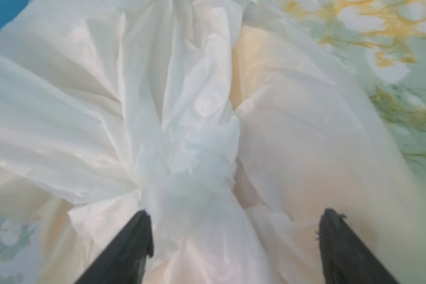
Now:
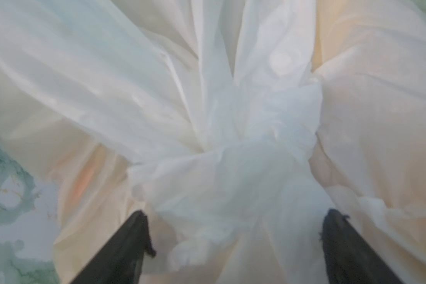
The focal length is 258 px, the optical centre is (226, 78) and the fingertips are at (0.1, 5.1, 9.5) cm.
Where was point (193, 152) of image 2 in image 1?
[126, 190]
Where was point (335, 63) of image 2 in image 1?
[251, 100]
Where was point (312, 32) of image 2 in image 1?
[228, 80]
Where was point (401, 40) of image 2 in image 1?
[298, 79]
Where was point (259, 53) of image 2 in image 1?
[184, 100]
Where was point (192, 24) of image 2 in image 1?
[118, 88]
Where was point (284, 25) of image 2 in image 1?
[206, 74]
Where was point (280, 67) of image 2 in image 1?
[203, 110]
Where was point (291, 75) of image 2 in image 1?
[212, 115]
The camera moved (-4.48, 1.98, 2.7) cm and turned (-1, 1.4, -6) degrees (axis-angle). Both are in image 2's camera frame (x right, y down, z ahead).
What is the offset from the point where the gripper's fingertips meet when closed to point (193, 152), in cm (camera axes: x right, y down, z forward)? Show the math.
Same point in image 1: (126, 190)
Lens distortion: small
Corrected for the turn = (126, 190) rotated by (1, -1.4, 6) degrees = (108, 174)
Disparity in x = 108 - 193 = -85 px
Pixels from centre = 108 - 226 = -118 px
Depth = (focal length * move right - pixels from centre * move ahead) / disparity = (258 * (-4.48) - (-118) * 2.7) / (-85) = (-1155.84 - (-318.6)) / (-85) = -837.24 / (-85) = 9.8 cm
Right of the camera = (x - centre x) * depth / focal length = (193 - 226) * 9.8 / 258 = -1.3 cm
Down from the camera = (y - centre y) * depth / focal length = (152 - 78) * 9.8 / 258 = 2.8 cm
Offset = (right, down, depth) - fingertips = (-1.3, 2.8, 9.8) - (0.1, 5.1, 9.5) = (-1.4, -2.3, 0.3) cm
Between the fingers? no
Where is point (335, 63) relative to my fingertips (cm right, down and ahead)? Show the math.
Same point in image 1: (251, 100)
Lens distortion: small
Corrected for the turn = (251, 100) rotated by (1, -1.4, 6) degrees = (242, 98)
Disparity in x = 242 - 335 = -93 px
Pixels from centre = 242 - 226 = 16 px
Depth = (focal length * move right - pixels from centre * move ahead) / disparity = (258 * (-4.48) - 16 * 2.7) / (-93) = (-1155.84 - 43.2) / (-93) = -1199.04 / (-93) = 12.9 cm
Right of the camera = (x - centre x) * depth / focal length = (335 - 226) * 12.9 / 258 = 5.5 cm
Down from the camera = (y - centre y) * depth / focal length = (63 - 78) * 12.9 / 258 = -0.8 cm
Offset = (right, down, depth) - fingertips = (5.5, -0.8, 12.9) - (0.1, 5.1, 9.5) = (5.4, -5.9, 3.4) cm
Between the fingers? no
